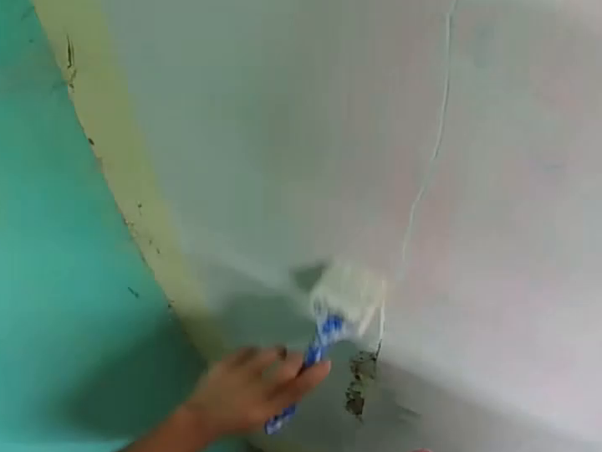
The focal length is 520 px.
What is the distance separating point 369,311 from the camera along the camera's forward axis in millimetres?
494

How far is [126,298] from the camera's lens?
73.9 centimetres

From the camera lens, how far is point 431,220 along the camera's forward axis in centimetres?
41.0

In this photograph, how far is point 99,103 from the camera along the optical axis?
518 mm

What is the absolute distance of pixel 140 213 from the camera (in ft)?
2.15

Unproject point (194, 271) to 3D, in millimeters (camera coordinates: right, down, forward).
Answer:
(-152, 65, 723)

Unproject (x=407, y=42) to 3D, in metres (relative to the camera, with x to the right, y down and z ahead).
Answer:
(0.066, -0.113, 0.300)

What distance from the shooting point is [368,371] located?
2.248ft

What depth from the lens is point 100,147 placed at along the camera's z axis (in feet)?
1.93

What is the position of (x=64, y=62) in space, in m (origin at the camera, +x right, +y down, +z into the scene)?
(-0.238, -0.168, 0.466)

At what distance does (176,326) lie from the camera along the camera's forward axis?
912 millimetres

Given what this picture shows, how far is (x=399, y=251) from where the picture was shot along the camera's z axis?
0.46 metres
